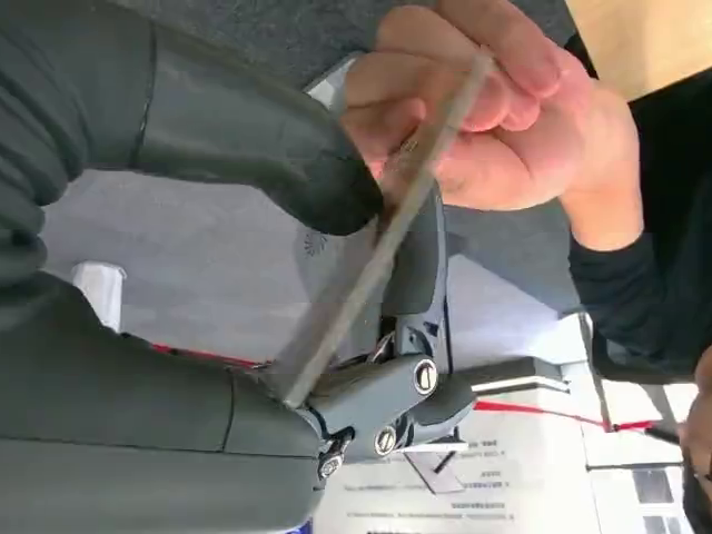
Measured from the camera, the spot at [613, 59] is 0.43 m away.
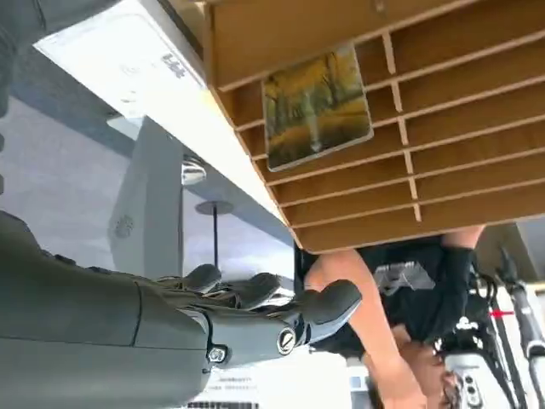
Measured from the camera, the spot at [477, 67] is 0.21 m away.
